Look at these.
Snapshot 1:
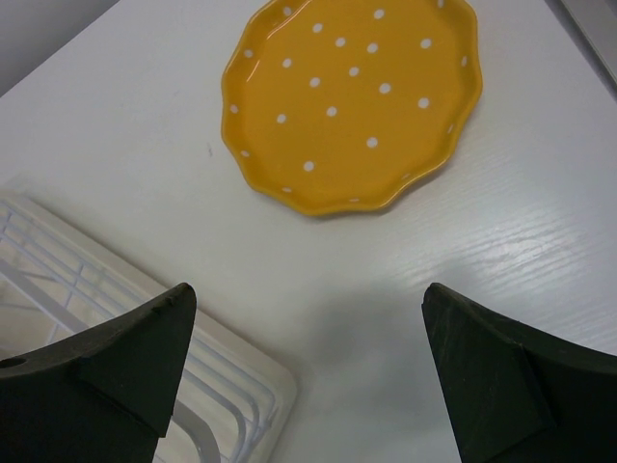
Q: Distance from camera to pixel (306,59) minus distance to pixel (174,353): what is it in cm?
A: 14.3 cm
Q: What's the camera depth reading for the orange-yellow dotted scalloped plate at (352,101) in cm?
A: 25.3 cm
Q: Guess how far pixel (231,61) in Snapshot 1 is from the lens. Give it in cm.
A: 27.5 cm
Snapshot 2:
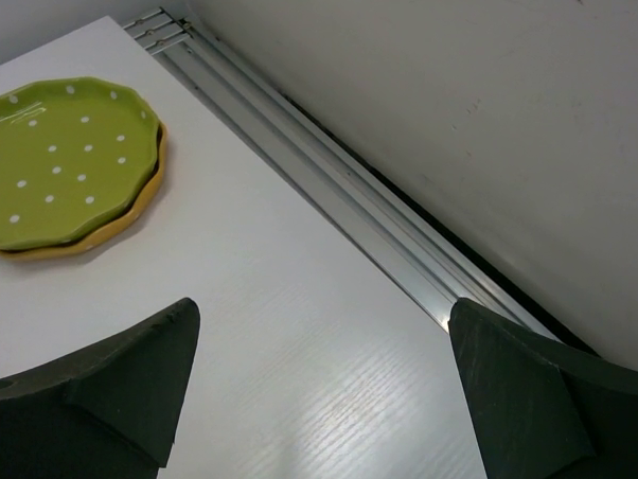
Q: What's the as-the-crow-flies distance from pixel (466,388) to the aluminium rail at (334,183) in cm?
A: 28.1 cm
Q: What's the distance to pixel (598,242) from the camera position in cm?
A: 26.8 cm
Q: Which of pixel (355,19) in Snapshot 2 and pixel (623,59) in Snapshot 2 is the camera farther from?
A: pixel (355,19) in Snapshot 2
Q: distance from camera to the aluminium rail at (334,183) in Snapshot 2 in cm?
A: 39.0 cm
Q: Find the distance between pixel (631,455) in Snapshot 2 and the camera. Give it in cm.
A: 5.9 cm
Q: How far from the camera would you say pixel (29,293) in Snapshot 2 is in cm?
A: 33.8 cm
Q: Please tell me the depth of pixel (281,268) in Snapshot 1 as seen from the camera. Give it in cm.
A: 26.2 cm
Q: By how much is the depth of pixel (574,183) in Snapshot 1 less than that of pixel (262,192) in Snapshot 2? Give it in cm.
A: 16.5 cm
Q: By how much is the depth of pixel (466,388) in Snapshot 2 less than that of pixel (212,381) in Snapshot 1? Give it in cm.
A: 13.6 cm
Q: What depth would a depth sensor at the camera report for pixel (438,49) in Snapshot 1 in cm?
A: 23.6 cm
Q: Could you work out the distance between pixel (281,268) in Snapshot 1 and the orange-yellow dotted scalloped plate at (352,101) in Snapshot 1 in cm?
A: 12.3 cm
